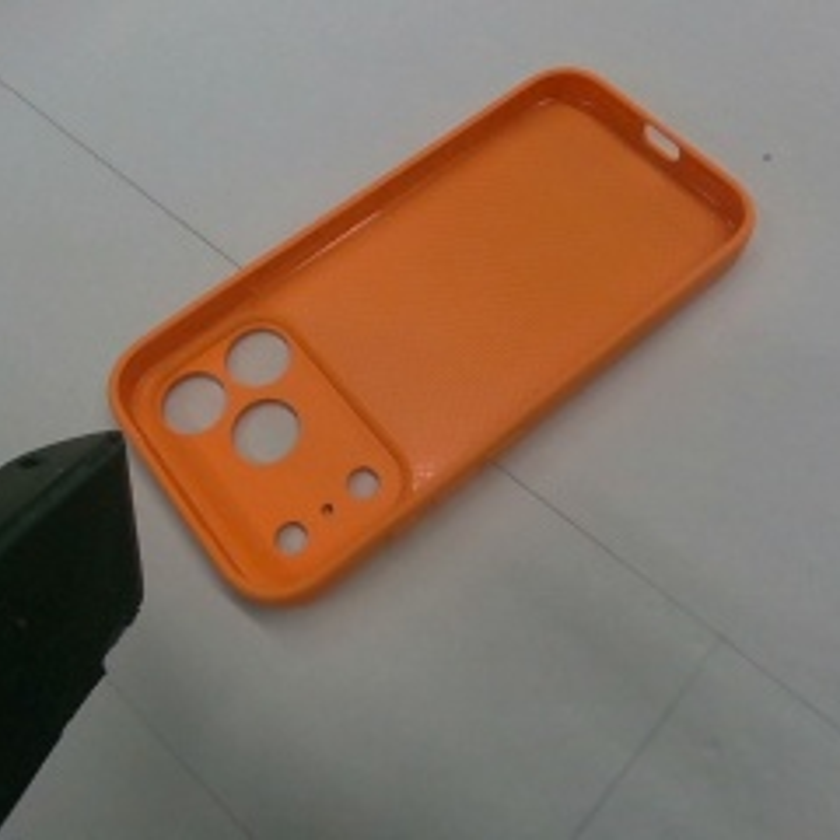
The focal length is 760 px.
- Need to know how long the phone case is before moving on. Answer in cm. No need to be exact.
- 16cm.
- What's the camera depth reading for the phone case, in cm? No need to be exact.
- 19cm.
